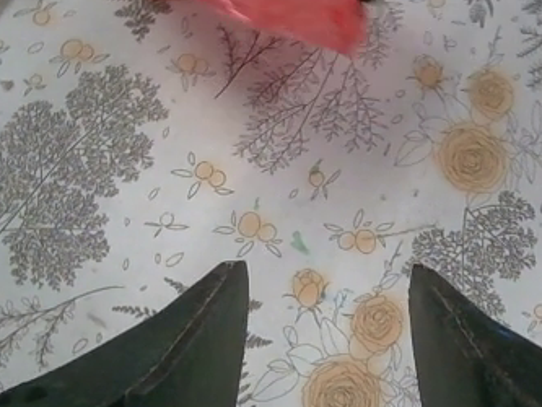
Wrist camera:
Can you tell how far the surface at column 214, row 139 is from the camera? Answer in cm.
34.1 centimetres from the camera.
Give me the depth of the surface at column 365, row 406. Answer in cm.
The surface at column 365, row 406 sits about 31.4 centimetres away.
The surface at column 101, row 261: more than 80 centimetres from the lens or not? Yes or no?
no
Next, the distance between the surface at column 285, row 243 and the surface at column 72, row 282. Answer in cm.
It's about 10.6 centimetres.
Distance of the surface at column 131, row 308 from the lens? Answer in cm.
Maybe 31.9 centimetres.
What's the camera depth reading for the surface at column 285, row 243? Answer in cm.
About 33.1 centimetres.
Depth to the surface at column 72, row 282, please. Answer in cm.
32.0 centimetres from the camera.
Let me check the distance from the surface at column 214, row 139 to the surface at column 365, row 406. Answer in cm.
Straight line: 15.7 centimetres.
